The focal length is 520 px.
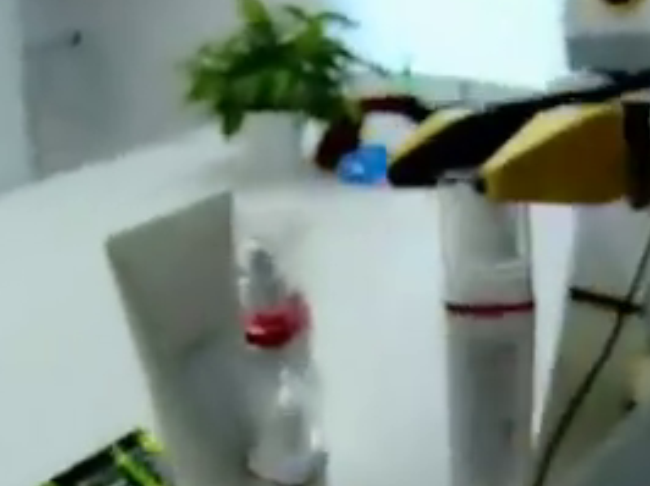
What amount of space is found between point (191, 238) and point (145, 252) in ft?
0.07

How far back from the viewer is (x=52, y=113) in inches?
117.82

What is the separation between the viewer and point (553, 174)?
0.13 m

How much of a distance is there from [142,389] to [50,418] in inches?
3.11

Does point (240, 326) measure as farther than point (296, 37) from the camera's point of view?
No

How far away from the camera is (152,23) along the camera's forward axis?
2.57 metres

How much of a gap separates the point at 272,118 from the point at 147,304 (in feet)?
2.87

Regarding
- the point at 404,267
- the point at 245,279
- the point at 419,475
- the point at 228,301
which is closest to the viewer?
the point at 228,301

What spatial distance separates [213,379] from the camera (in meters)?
0.18

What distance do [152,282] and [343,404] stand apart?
239mm

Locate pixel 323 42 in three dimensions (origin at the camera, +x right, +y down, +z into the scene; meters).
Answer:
(-0.007, -0.391, 0.956)

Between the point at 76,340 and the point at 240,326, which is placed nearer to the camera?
the point at 240,326

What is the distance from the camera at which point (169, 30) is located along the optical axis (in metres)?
2.55

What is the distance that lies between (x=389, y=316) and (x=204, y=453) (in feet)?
1.05

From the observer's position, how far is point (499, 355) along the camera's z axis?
0.15 metres

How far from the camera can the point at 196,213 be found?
0.564ft

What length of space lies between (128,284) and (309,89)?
2.789ft

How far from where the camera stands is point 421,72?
216.3 centimetres

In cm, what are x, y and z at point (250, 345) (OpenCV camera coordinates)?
(-3.2, 4.3, 21.7)

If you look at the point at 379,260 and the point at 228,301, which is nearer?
the point at 228,301

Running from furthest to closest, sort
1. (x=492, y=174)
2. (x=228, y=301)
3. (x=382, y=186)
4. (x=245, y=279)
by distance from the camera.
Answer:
(x=382, y=186) > (x=245, y=279) > (x=228, y=301) > (x=492, y=174)

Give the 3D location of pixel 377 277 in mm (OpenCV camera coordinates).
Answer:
(57, 37, 565)

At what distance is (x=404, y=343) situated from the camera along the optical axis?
435 mm
